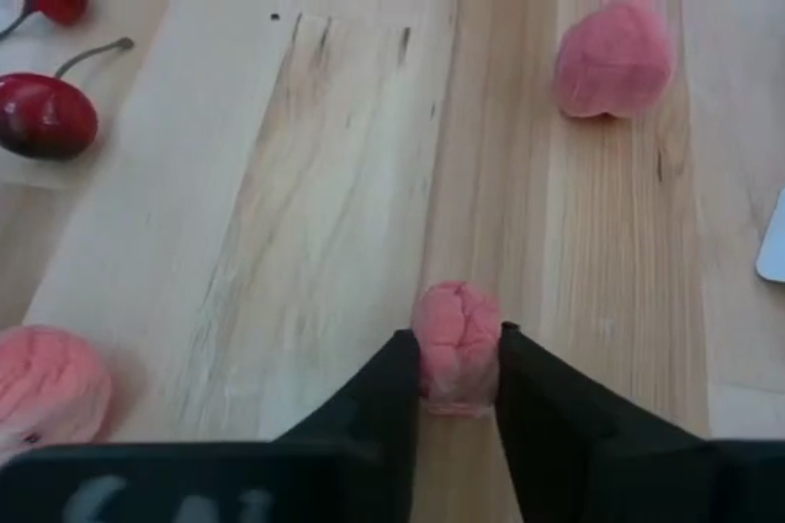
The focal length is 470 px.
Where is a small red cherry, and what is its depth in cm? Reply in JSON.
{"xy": [37, 109], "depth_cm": 12.1}
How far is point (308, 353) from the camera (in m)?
0.119
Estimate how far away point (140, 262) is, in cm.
12.6
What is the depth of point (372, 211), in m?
0.133
